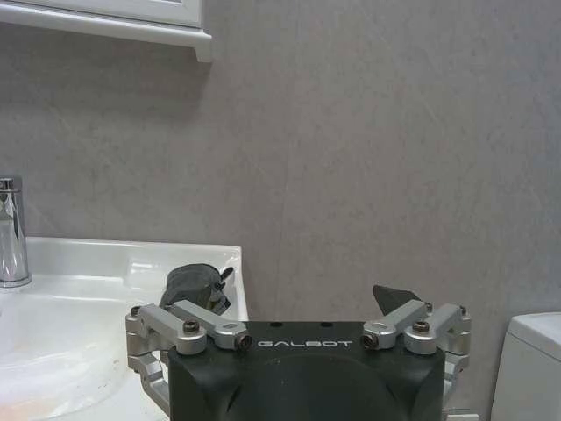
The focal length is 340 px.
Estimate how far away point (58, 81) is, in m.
0.632
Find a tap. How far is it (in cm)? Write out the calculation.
Location: (14, 272)
Edge pixels: (15, 176), (15, 286)
Size in the image = 286 - 176 = 110 px
Actual size ≈ 19.2 cm
Depth = focal length · actual size / size in the image = 340 · 19.2 / 110 = 59.3 cm
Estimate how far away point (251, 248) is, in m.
0.741
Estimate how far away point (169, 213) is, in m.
0.701
